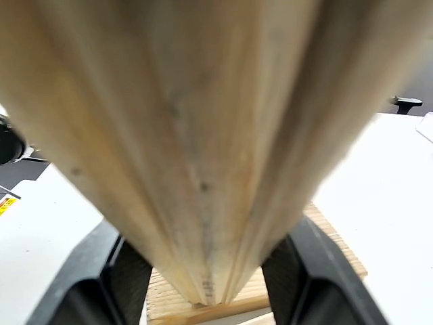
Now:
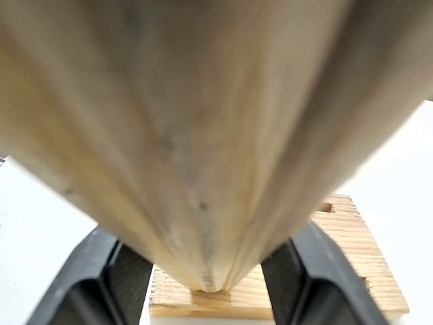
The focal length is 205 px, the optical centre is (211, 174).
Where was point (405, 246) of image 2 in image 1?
[391, 240]
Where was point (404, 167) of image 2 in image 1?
[381, 173]
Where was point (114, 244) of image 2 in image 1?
on the gripper
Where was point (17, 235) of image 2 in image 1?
[43, 259]
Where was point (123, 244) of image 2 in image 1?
on the gripper
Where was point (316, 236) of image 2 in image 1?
on the gripper
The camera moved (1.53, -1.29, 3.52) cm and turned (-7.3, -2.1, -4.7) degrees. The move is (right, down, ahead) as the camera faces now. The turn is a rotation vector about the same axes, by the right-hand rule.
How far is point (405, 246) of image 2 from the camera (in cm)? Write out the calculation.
In image 1: (391, 240)
Lens distortion: small
With the camera's turn undone = (391, 240) rotated by (7.3, 2.1, 4.7) degrees = (393, 228)
Shift in y = 228 - 246 = -18 px
Pixels from centre = 228 - 174 = 54 px
Depth = (focal length * move down - pixels from centre * move ahead) / shift = (205 * (-1.29) - 54 * 3.52) / (-18) = (-264.45 - 190.08) / (-18) = -454.53 / (-18) = 25.3 cm
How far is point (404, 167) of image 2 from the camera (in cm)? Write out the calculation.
In image 1: (381, 173)
Lens distortion: small
With the camera's turn undone = (381, 173) rotated by (7.3, 2.1, 4.7) degrees = (395, 161)
Shift in x = 395 - 404 = -9 px, too small to triangulate
Estimated depth ≈ 36.2 cm
